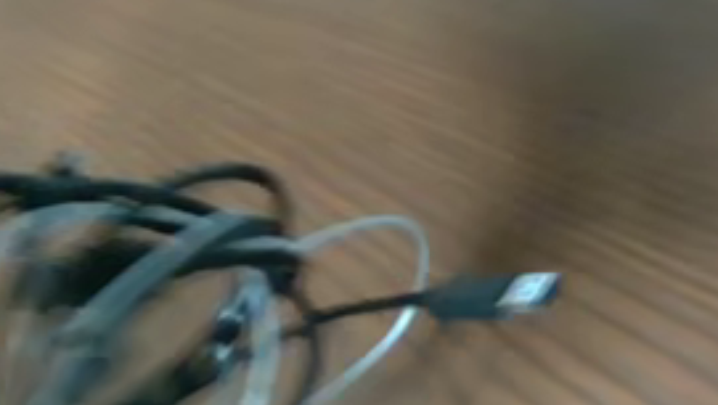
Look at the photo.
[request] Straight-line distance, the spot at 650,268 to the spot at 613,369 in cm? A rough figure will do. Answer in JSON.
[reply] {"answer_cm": 4}
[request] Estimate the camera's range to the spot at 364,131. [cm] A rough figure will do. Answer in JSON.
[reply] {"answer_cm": 43}
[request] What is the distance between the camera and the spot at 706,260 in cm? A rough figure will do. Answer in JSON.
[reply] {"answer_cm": 30}
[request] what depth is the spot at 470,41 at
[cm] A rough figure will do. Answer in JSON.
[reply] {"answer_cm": 41}
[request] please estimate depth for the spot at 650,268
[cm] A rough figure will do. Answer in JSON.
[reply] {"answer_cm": 31}
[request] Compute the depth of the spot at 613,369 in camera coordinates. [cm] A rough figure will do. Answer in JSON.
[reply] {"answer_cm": 31}
